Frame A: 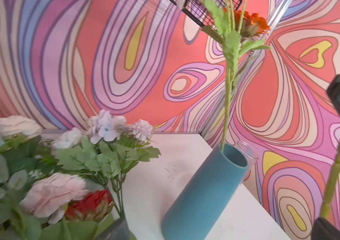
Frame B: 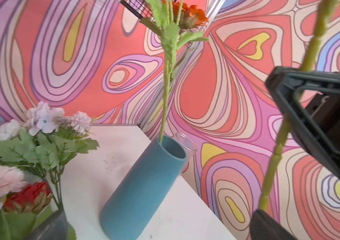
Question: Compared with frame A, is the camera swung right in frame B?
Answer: yes

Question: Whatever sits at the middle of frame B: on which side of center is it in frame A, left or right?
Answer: right

